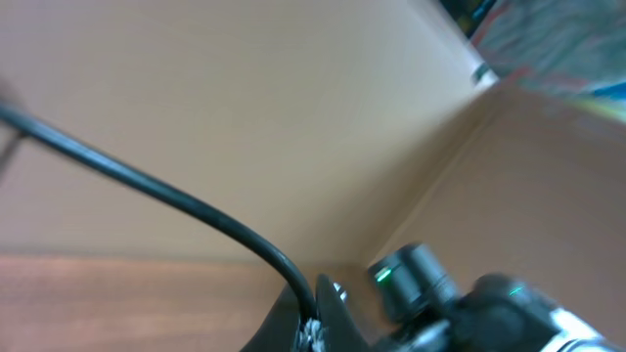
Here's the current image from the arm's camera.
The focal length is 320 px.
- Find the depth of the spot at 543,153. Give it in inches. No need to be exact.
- Somewhere near 33 in.
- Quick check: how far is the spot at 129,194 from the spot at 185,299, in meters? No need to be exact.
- 0.24 m or so.
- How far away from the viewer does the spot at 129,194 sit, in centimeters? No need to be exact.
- Looks like 59 cm.
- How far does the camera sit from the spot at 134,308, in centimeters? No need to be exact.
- About 58 cm from the camera.
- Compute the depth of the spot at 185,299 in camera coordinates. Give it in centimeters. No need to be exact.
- 65 cm.
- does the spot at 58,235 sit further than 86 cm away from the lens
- No
